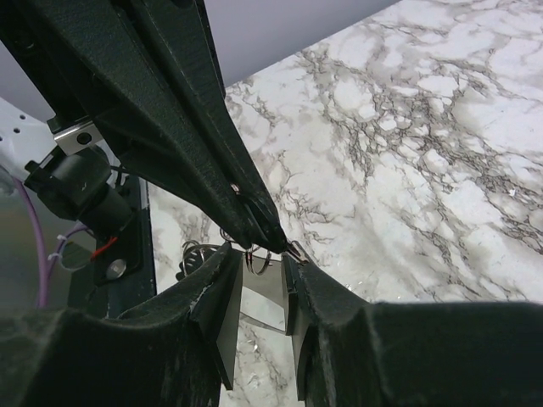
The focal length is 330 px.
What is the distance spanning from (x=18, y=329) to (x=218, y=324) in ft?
0.233

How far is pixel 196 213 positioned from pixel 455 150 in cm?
33.7

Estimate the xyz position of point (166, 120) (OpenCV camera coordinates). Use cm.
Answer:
(-3.2, -2.6, 10.0)

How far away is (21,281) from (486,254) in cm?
60.9

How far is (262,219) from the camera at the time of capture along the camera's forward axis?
0.365ft

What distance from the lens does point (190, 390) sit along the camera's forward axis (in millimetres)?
70

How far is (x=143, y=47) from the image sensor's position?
0.099 metres

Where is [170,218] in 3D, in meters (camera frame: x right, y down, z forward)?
(-0.148, 0.018, 0.473)

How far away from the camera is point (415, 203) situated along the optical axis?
0.361 m

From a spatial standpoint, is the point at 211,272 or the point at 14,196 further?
the point at 14,196

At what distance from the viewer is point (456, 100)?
1.418ft

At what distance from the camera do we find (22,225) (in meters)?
0.582

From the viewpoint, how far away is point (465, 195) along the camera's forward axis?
34.7 centimetres

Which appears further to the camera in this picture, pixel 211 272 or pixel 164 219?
pixel 164 219

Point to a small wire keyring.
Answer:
(260, 259)

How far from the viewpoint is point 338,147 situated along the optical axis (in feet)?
1.478

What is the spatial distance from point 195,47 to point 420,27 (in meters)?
0.590

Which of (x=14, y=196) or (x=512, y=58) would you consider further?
(x=14, y=196)
